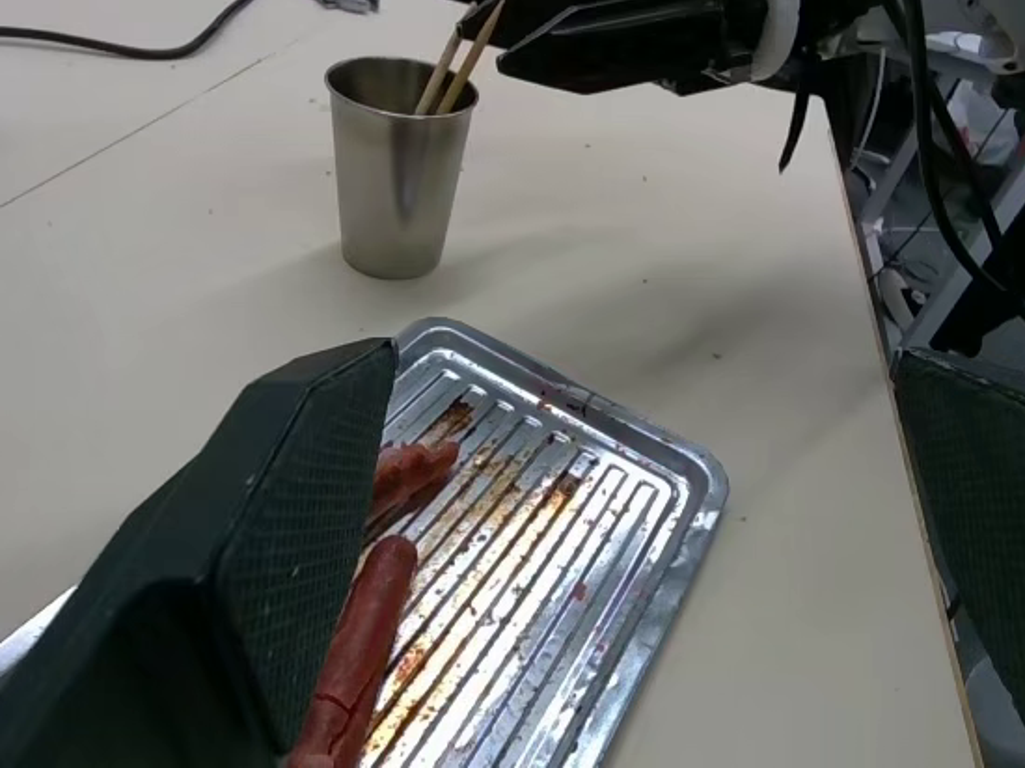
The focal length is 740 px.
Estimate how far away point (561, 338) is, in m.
0.335
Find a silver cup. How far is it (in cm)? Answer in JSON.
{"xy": [399, 157], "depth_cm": 29.4}
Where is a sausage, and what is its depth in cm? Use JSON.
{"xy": [332, 735], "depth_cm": 17.8}
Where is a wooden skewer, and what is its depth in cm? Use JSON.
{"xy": [491, 23], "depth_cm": 29.1}
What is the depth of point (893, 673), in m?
0.239
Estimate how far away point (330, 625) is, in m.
0.077
